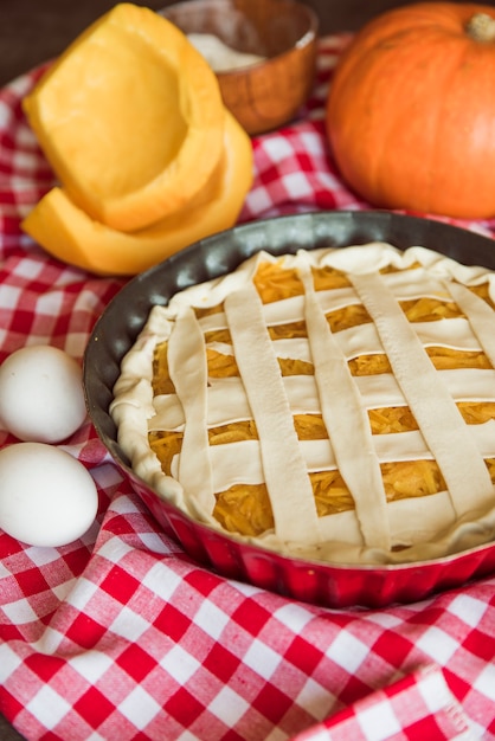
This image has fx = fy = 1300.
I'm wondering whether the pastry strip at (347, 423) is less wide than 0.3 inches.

nope

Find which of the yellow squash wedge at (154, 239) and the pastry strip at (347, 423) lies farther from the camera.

the yellow squash wedge

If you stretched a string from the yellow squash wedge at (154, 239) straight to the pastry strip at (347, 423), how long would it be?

approximately 8.8 inches

